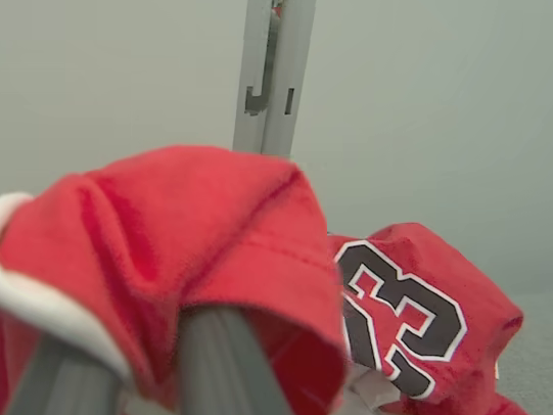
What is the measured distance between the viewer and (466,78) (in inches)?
29.99

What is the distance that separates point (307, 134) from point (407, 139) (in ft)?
0.494

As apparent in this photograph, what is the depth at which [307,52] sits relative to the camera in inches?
25.72

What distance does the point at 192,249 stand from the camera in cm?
7.7

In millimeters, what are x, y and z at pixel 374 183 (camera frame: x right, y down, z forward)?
(134, -36, 779)

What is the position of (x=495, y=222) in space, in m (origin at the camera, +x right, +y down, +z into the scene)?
(0.326, 0.018, 0.898)

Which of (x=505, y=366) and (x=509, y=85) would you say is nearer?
(x=505, y=366)

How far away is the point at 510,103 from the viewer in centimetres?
81.0

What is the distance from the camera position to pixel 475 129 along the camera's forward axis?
0.805m

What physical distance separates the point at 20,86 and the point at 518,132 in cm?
70.7

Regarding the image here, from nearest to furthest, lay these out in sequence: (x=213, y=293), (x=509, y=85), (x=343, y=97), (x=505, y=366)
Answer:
(x=213, y=293), (x=505, y=366), (x=343, y=97), (x=509, y=85)

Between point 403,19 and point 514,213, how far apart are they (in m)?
0.383

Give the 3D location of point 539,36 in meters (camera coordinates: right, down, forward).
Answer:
(0.353, -0.239, 0.779)

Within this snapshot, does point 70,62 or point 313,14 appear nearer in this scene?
point 70,62

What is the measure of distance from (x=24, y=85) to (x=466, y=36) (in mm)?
582

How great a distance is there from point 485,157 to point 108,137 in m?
0.553

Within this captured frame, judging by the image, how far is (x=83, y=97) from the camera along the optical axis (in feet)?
1.830

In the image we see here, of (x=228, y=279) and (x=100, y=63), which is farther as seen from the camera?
(x=100, y=63)

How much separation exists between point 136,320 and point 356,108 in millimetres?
671

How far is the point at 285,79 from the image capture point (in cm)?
66.0

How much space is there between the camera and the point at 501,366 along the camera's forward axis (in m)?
0.447

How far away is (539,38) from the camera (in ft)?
2.560

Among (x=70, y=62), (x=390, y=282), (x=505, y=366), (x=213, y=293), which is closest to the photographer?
(x=213, y=293)
